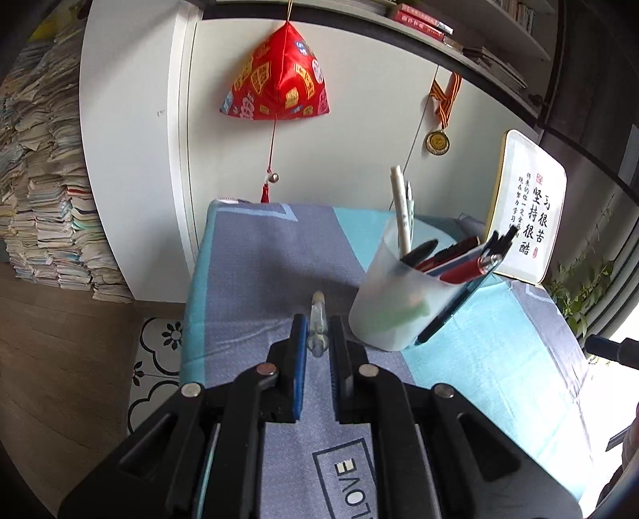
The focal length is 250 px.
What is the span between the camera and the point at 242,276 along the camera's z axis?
0.23 m

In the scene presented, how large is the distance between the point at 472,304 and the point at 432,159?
1.457 ft

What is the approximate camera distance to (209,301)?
202mm

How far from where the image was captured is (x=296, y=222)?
319 mm

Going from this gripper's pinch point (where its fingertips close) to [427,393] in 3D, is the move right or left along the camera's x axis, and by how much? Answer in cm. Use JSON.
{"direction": "right", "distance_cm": 3.7}

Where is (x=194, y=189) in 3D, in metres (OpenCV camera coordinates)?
(-0.297, -0.167, 0.505)

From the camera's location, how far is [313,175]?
542mm

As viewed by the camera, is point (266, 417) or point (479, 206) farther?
point (479, 206)

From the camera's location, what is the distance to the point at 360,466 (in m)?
0.12

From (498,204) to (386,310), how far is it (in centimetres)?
28.6

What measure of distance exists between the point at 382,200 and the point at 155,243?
59.7cm

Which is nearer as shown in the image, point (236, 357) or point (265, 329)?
point (236, 357)

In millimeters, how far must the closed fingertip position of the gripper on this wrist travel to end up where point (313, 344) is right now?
18

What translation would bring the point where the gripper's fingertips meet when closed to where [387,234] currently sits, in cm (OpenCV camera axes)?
(4.8, -5.4, 4.0)

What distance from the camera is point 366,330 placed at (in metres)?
0.20

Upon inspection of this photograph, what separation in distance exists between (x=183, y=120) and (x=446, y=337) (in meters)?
0.58

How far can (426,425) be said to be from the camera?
60 mm

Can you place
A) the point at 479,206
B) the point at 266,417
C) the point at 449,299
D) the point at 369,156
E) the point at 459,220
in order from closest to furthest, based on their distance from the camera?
the point at 266,417 → the point at 449,299 → the point at 459,220 → the point at 369,156 → the point at 479,206

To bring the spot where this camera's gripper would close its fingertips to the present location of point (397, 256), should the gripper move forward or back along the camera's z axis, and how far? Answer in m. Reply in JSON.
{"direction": "forward", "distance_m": 0.031}

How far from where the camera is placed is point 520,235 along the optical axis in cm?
31.0

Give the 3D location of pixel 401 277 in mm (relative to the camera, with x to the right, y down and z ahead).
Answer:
(51, 11, 150)

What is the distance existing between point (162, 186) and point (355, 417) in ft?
1.74

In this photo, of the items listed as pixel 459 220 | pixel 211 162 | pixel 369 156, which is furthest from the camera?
pixel 369 156

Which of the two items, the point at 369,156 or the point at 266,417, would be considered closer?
the point at 266,417

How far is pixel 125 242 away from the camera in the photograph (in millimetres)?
480

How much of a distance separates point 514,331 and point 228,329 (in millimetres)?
346

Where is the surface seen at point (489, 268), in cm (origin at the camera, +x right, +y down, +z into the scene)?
(9.9, 0.5, 12.0)
